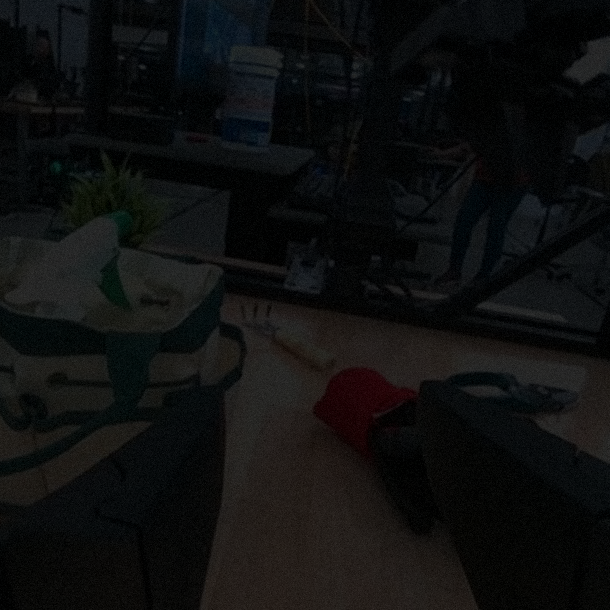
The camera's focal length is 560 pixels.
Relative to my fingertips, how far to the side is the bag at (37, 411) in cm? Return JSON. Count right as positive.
{"right_cm": -11.9}

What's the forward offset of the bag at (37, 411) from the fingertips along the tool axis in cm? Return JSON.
{"estimate_cm": 13.5}

